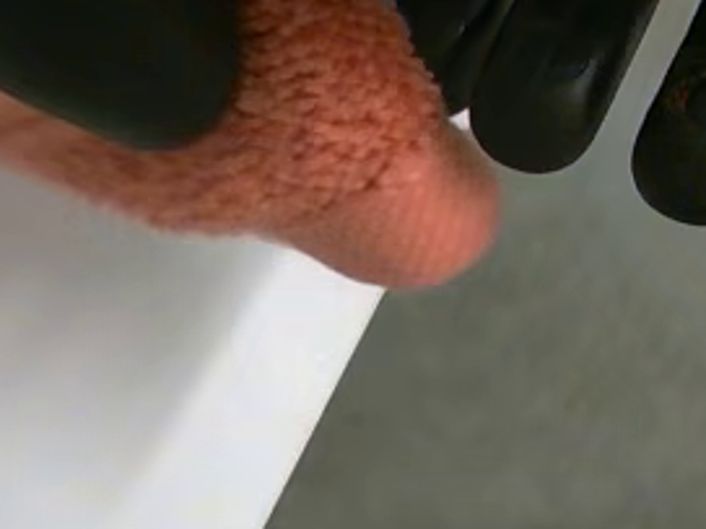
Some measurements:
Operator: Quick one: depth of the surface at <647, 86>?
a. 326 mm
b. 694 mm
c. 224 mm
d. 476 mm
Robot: b
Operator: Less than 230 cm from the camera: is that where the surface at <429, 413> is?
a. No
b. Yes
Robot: b
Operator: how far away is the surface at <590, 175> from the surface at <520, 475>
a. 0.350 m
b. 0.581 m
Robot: a
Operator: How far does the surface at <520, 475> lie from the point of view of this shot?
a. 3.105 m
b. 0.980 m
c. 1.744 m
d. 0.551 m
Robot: b
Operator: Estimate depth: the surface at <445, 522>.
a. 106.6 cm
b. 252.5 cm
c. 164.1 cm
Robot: a
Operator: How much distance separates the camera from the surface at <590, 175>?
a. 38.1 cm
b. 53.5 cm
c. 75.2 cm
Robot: c
